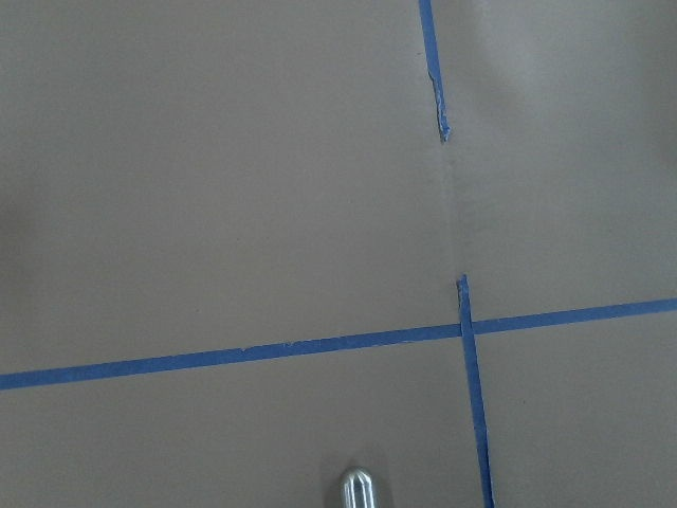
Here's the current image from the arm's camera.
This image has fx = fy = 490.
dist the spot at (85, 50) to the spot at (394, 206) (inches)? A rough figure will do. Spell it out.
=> Ten inches
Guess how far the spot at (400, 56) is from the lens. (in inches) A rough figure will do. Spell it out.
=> Fifteen inches
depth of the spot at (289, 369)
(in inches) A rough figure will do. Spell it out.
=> Fourteen inches
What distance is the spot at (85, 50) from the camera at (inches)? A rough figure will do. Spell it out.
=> Fourteen inches
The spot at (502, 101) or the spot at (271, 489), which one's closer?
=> The spot at (271, 489)
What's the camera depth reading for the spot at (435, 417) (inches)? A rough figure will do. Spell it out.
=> Fourteen inches
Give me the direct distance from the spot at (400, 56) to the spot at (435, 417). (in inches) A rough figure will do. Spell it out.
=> Eleven inches
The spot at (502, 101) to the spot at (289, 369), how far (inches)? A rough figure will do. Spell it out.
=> Eleven inches
